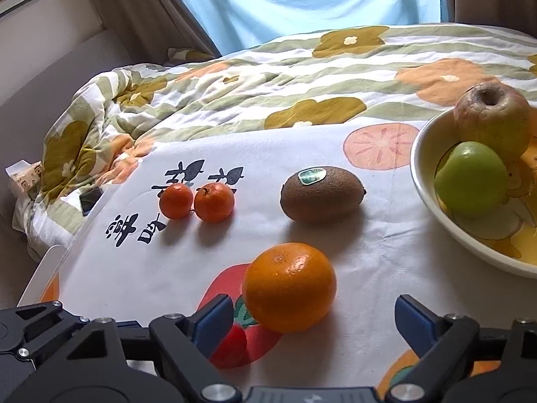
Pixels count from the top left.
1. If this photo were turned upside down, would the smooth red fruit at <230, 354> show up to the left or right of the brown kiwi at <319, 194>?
right
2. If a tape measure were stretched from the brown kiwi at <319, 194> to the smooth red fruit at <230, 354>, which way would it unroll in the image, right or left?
left
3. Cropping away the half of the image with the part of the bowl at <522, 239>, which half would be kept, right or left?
left
